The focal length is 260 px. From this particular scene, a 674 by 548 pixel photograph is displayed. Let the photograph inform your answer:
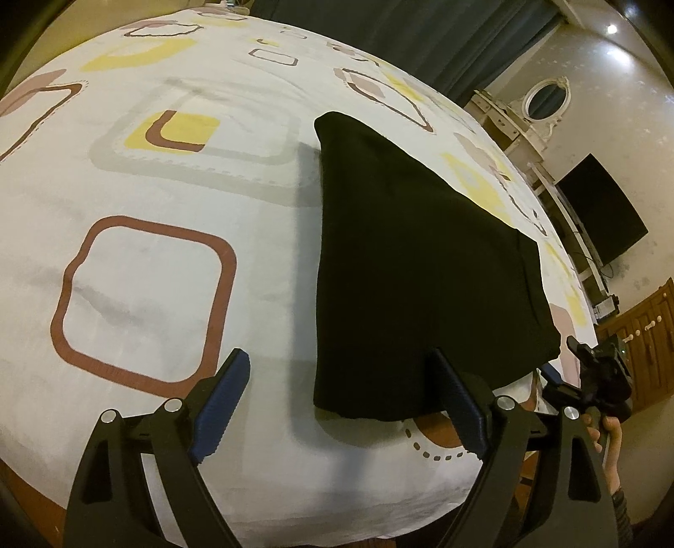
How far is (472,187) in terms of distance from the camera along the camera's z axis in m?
0.428

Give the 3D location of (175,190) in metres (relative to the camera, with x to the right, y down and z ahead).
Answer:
(-0.118, -0.065, 0.149)

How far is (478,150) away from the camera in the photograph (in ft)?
2.206

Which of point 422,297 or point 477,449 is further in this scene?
point 422,297

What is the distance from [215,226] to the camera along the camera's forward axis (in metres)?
0.151

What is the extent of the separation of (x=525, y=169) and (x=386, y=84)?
2011 mm

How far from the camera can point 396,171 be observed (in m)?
0.196

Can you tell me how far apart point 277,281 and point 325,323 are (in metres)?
0.046

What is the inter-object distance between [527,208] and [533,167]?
5.568 feet

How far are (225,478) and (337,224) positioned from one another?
0.498 feet

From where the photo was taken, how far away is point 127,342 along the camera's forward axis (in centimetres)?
9.6

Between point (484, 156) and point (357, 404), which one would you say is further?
point (484, 156)

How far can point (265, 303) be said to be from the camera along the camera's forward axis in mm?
143

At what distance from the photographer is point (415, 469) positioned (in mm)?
129

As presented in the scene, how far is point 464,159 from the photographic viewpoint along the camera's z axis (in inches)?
20.03

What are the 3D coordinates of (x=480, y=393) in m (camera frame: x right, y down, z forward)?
(0.050, 0.040, 0.076)

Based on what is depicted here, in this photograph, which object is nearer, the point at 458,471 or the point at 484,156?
the point at 458,471

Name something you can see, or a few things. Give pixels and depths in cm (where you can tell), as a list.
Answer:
- patterned bedsheet (168, 261): 12.6 cm
- wooden cabinet (644, 337)
- black pants (413, 261): 15.2 cm
- dark TV (603, 218)
